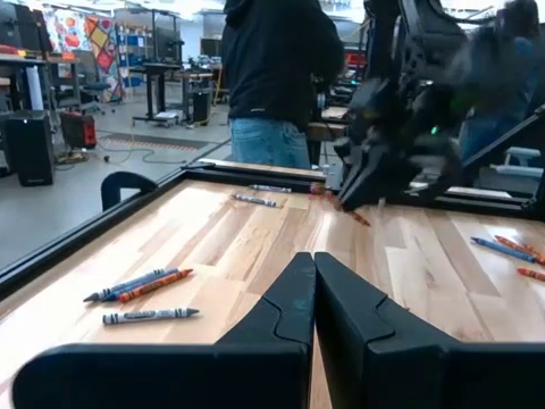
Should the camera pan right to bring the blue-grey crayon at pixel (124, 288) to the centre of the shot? no
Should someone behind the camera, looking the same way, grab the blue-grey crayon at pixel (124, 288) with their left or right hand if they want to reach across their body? right
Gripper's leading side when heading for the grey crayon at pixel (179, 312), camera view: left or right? left
